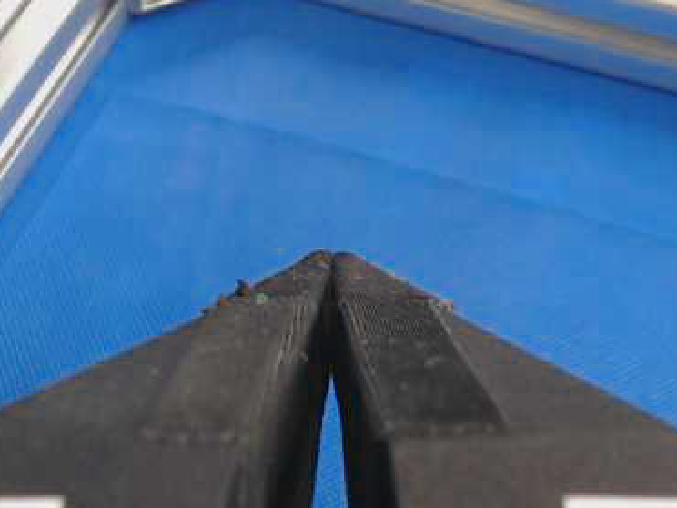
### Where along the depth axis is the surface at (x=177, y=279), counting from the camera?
10.7 inches

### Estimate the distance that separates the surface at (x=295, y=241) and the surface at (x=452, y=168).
1.9 inches

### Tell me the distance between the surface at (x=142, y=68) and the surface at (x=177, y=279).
2.9 inches

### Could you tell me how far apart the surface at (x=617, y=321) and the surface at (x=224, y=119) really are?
4.5 inches

